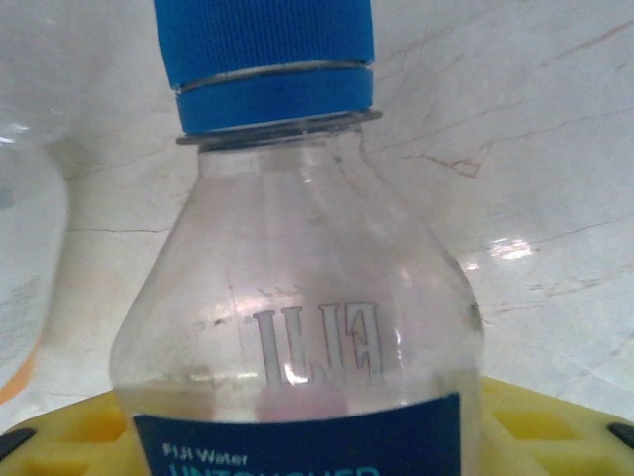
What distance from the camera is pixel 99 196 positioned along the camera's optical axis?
131 mm

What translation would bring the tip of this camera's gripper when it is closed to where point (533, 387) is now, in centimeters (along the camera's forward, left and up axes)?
(4.2, -7.6, -1.6)

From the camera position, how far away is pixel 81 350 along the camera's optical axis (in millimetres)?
162

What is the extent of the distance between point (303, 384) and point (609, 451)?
0.05 meters

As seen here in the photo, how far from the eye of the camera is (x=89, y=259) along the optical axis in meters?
0.14

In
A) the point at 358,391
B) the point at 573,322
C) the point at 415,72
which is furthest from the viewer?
the point at 573,322

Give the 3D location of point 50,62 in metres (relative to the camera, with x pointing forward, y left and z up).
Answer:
(0.115, 0.078, 0.052)

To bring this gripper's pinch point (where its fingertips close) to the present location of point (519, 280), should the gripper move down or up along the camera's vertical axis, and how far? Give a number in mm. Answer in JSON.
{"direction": "up", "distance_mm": 23}

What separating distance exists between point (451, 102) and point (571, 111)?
3.0 centimetres

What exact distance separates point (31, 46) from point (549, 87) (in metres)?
0.14

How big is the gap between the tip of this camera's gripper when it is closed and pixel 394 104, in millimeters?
75

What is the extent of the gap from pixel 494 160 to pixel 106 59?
0.11m

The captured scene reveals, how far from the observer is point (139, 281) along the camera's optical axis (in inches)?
5.61

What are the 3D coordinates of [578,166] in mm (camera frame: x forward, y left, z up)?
(104, -71, 20)

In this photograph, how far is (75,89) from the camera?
0.12 m

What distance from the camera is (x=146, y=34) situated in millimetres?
107

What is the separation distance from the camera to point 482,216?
11.3 cm

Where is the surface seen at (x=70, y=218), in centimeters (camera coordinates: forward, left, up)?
(13.6, 8.5, 0.7)

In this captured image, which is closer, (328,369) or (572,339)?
(328,369)

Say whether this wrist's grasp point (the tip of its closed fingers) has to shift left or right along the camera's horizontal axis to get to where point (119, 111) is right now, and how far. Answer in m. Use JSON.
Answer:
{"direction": "left", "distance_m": 0.060}

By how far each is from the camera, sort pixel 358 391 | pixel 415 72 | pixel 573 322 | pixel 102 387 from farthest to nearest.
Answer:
1. pixel 102 387
2. pixel 573 322
3. pixel 415 72
4. pixel 358 391

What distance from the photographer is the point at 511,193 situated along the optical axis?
10.9cm

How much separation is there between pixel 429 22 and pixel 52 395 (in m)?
0.21

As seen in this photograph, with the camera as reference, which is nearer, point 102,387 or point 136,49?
point 136,49

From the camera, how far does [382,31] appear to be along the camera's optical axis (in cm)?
9.8

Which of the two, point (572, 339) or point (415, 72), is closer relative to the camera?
point (415, 72)

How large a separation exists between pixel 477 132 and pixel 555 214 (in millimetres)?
33
